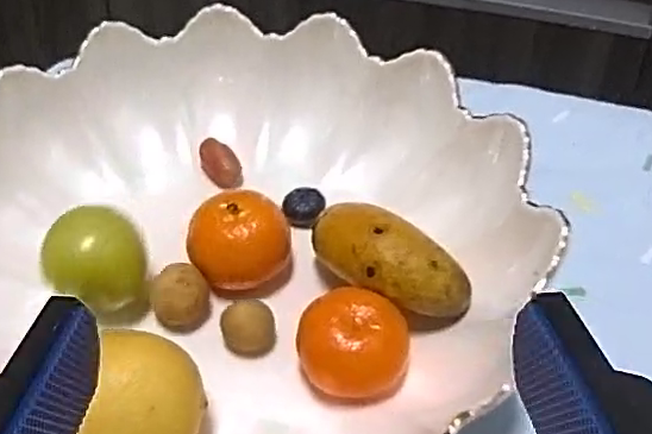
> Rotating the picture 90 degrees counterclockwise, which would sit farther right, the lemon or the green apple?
the lemon
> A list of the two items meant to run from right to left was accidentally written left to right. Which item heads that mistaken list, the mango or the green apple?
the green apple
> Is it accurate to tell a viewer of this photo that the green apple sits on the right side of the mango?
no
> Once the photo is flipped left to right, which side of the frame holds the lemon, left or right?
right
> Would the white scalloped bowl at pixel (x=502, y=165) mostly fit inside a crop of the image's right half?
yes
